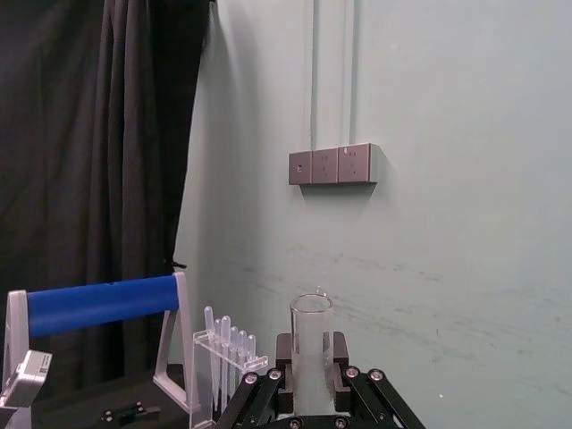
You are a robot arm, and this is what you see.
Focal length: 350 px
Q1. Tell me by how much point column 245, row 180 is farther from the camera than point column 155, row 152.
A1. Point column 245, row 180 is 15.8 cm farther back.

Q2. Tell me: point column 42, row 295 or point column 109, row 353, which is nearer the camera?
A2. Point column 42, row 295 is closer.

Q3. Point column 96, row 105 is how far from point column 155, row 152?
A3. Approximately 24.6 cm.

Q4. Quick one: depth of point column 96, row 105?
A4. 107.0 cm from the camera.

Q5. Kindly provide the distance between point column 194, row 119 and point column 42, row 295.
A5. About 105.2 cm apart.

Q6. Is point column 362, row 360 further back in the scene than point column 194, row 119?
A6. No.

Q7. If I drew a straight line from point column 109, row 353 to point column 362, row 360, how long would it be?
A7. It's about 77.3 cm.

